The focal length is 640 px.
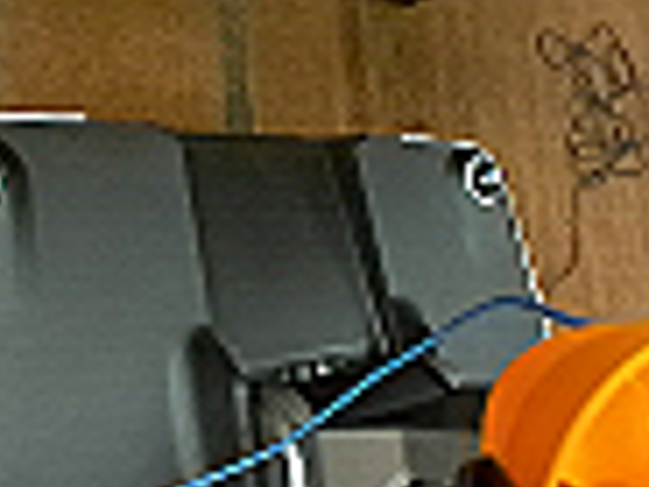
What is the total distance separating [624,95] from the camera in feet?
4.884

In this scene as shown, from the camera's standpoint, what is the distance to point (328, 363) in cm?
60.4

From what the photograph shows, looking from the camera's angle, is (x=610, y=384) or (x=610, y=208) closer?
(x=610, y=384)

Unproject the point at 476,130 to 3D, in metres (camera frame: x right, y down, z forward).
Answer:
(0.287, -0.214, 1.179)

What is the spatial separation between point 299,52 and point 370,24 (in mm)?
165

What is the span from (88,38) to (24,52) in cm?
7.7

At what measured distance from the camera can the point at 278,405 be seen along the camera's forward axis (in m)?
0.496

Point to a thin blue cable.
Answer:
(377, 377)

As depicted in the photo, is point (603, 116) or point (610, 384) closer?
point (610, 384)

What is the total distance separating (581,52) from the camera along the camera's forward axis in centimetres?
142.1

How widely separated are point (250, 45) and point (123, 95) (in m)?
0.209

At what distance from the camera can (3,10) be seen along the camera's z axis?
79.0 centimetres

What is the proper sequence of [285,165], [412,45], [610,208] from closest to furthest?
[285,165]
[412,45]
[610,208]

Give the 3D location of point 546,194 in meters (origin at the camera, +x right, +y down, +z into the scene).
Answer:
(0.455, -0.101, 1.267)

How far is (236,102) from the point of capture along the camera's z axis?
92.8cm

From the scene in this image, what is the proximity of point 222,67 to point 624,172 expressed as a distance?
3.246 feet

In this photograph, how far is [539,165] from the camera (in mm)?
1268

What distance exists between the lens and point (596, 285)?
4.278ft
